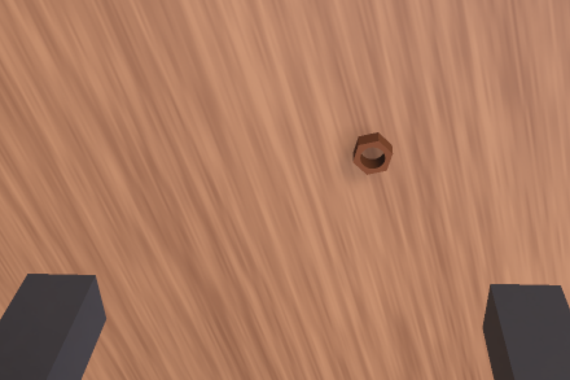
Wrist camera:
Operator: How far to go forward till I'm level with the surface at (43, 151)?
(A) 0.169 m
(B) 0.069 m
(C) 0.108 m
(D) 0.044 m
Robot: C
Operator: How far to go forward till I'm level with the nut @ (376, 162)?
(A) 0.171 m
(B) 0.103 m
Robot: B
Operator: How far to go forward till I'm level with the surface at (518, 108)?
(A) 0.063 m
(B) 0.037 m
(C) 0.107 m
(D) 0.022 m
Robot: C
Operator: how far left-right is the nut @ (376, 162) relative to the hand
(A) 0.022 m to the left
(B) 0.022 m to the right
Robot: B
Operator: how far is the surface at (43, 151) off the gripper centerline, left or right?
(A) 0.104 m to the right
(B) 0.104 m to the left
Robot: B
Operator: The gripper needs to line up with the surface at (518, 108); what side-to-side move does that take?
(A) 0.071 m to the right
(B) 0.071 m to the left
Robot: A
